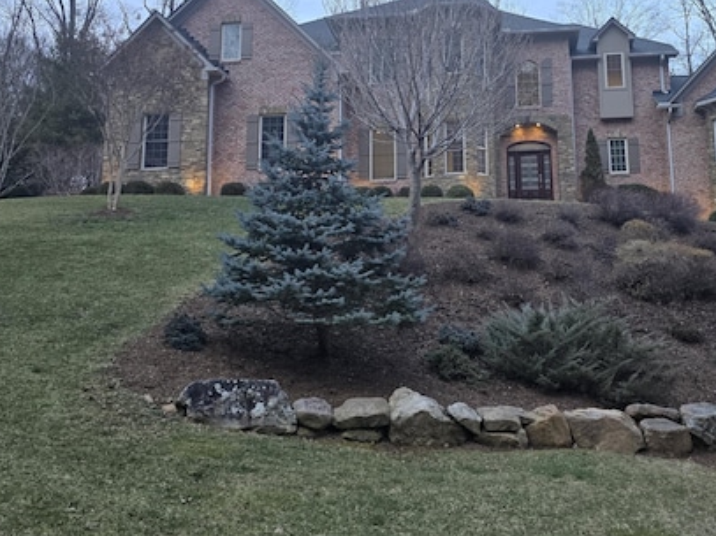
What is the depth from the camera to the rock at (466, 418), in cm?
576.2
